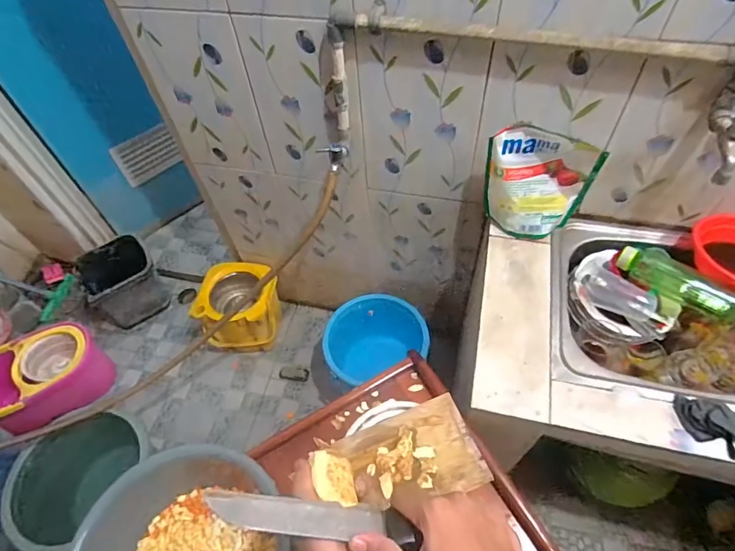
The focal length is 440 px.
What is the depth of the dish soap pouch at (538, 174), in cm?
88.6
